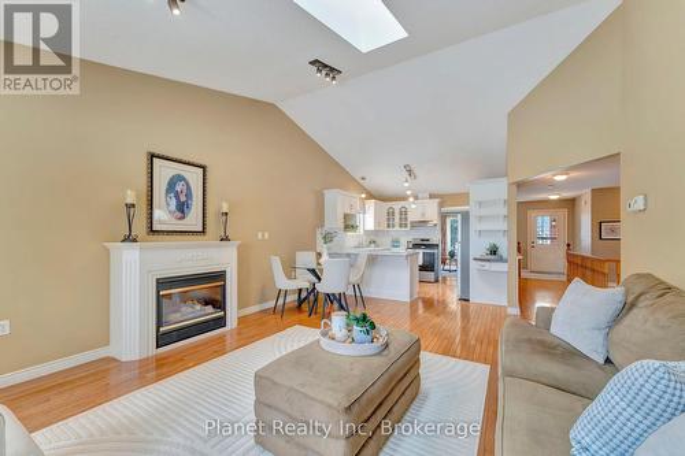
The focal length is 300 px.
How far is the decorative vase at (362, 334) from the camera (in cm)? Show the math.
Edge pixels: (351, 334), (373, 334)
Actual size ≈ 13.4 cm
Size in the image = 373 - 351 = 22 px
Distance = focal length × actual size / size in the image = 300 × 13.4 / 22 = 182.7 cm
